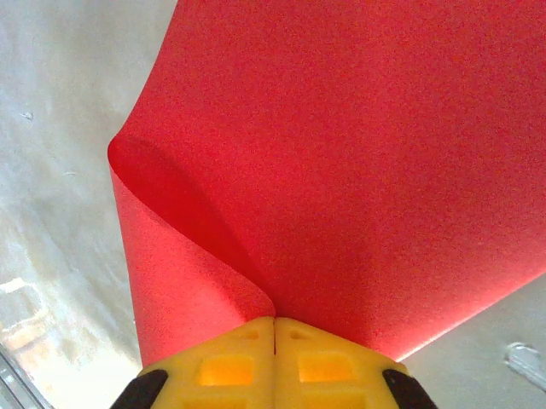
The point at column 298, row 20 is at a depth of 6.9 cm.
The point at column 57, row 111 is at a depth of 12.6 cm.
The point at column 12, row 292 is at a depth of 19.4 cm.
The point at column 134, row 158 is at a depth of 10.3 cm.
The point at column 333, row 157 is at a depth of 7.2 cm.
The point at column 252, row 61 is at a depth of 7.7 cm.
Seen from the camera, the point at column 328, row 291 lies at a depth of 8.0 cm.
